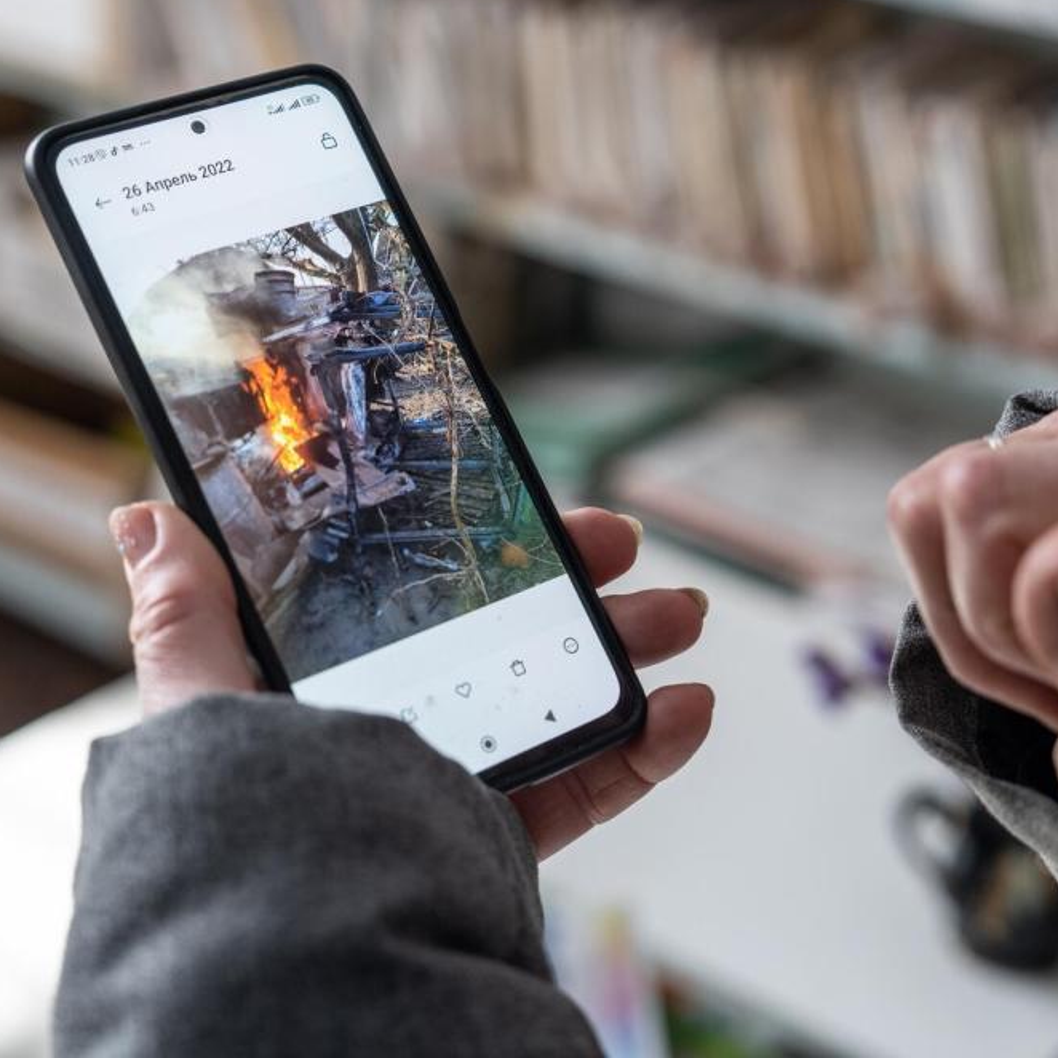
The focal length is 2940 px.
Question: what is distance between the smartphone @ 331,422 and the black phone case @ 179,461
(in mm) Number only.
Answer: 31

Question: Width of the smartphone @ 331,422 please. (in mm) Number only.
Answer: 64

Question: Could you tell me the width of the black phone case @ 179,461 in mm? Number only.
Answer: 67

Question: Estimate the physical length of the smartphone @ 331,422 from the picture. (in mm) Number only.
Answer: 153

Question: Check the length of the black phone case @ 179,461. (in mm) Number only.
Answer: 157

